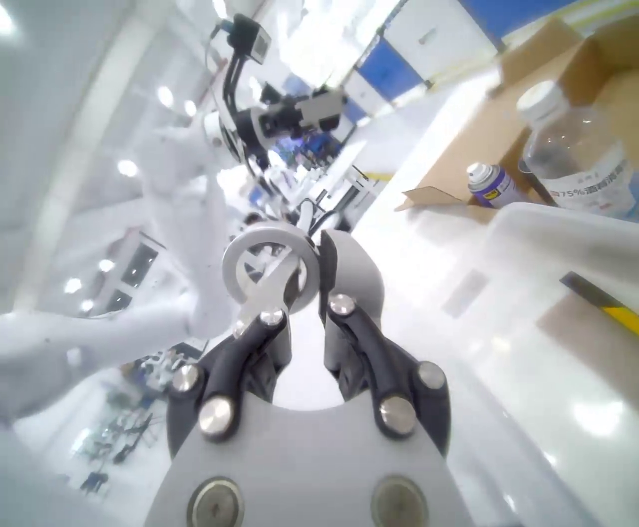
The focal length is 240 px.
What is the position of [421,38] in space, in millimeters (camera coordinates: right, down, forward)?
(1287, -2572, 2693)

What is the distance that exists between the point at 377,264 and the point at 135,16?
149.08 inches

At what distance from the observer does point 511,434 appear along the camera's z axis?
21.6 cm

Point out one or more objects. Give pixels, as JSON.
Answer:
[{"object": "silver ring", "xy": [269, 233]}]

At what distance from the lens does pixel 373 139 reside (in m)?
4.331

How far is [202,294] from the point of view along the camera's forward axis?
0.461m

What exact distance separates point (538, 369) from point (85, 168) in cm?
446.1

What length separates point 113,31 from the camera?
228.0 cm

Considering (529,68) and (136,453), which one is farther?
(136,453)

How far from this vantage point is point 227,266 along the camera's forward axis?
0.123 metres

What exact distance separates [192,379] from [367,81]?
197.57 inches

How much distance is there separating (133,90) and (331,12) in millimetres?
3007

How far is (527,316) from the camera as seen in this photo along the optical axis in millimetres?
262

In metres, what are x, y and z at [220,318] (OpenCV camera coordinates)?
(-0.194, 0.133, 0.496)

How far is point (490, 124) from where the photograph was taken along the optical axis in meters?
0.439

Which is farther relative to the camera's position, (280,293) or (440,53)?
(440,53)

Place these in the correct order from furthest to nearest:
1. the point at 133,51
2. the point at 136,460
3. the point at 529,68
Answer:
the point at 136,460, the point at 133,51, the point at 529,68

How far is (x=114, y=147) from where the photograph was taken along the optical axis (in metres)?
3.189
